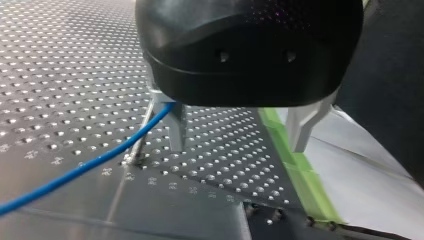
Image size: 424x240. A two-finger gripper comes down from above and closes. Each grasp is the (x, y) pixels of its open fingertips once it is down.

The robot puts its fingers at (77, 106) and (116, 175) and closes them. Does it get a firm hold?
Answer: No

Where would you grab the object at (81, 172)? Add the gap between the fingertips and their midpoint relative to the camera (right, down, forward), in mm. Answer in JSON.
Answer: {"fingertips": [[34, 123], [149, 150]], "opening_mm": 75, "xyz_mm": [-82, 6, 208]}

